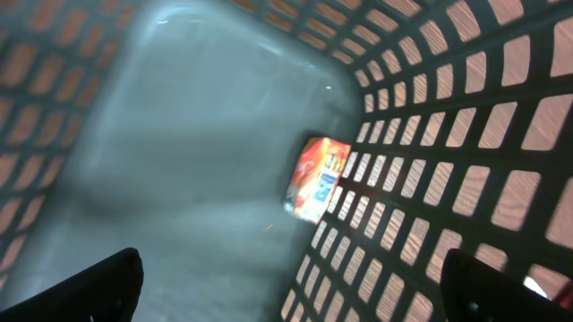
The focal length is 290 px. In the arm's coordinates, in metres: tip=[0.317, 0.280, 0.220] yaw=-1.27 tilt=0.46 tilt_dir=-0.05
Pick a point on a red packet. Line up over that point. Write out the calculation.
Red packet: at (323, 157)
Spot straight below the gripper: (252, 190)
Gap right in the picture ≈ 0.057 m
Gap up in the picture ≈ 0.033 m
Picture right, in the arm's axes = (cos(yaw), sin(yaw)) = (cos(-1.27), sin(-1.27)) = (0.296, -0.955)
Picture up, in the arm's axes = (-sin(yaw), cos(yaw)) = (0.955, 0.296)
Move = gap right × picture right + gap up × picture up = 0.057 × (0.296, -0.955) + 0.033 × (0.955, 0.296) = (0.048, -0.045) m
Target = tip + move = (0.317, 0.280) + (0.048, -0.045) = (0.365, 0.235) m
Distance to move = √(0.048² + (-0.045)²) = 0.066 m
Lined up before moving (within 0.02 m)? 0.066 ≥ 0.02, so no
